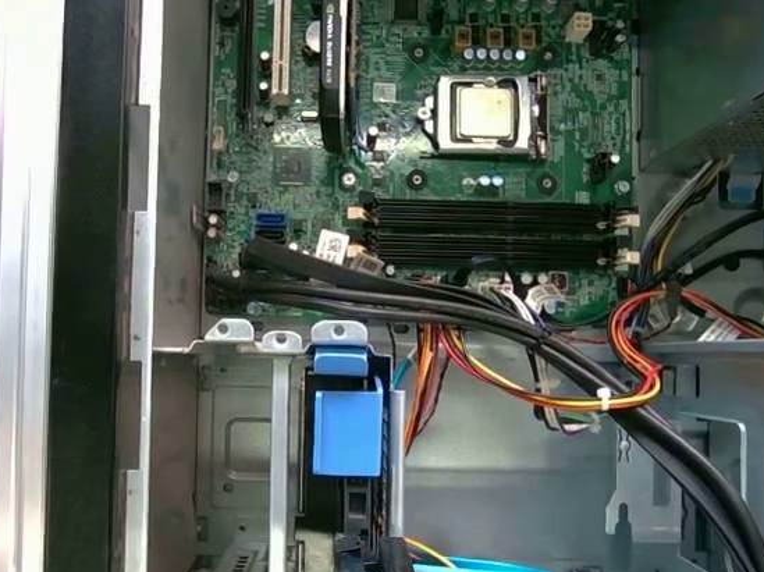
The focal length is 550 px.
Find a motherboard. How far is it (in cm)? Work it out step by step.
Position in the image: (395, 138)
Edge pixels: (209, 160), (632, 160)
Size in pixels = 632 - 209 = 423 px
Actual size: about 24.8 cm
Distance from the camera = focal length * actual size / size in pixels = 550 * 24.8 / 423 = 32.2 cm
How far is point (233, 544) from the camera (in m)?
0.322
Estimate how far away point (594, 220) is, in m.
0.312
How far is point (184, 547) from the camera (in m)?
0.286
